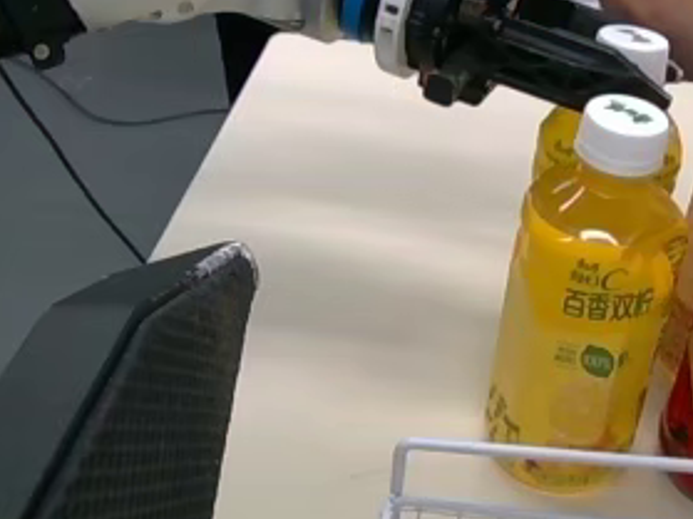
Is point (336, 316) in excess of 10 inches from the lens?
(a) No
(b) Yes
b
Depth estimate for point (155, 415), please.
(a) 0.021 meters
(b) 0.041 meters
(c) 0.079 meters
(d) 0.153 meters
c
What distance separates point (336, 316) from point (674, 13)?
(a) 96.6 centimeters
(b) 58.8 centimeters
b
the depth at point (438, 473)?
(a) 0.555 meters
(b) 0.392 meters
b
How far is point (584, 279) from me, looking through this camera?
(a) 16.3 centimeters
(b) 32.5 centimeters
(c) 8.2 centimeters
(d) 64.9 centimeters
b
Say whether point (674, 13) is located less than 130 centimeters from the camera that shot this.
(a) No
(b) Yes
b
